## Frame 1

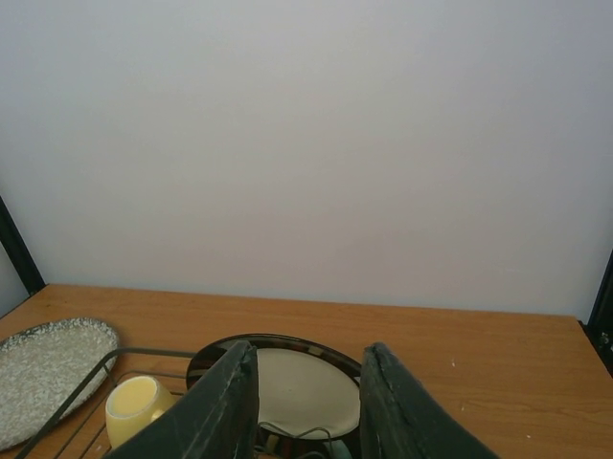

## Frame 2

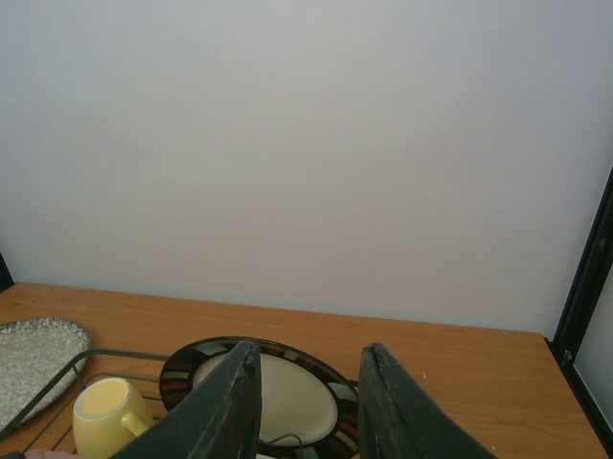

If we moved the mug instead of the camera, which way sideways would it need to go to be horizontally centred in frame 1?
Right
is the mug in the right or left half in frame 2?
Left
